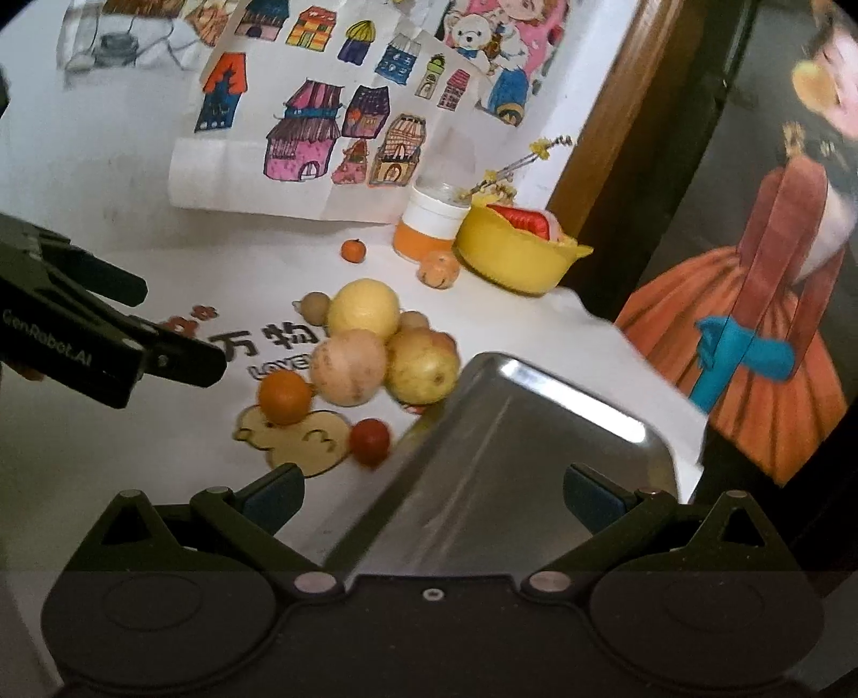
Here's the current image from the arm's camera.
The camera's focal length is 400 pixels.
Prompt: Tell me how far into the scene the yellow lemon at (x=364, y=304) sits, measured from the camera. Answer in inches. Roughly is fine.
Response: 11 in

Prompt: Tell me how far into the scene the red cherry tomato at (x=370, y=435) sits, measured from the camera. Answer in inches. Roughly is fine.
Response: 9 in

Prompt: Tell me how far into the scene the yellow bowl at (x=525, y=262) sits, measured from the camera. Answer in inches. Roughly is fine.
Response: 20 in

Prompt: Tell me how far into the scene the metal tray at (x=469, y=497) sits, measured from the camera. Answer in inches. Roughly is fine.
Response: 9 in

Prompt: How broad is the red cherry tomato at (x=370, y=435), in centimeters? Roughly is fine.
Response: 2 cm

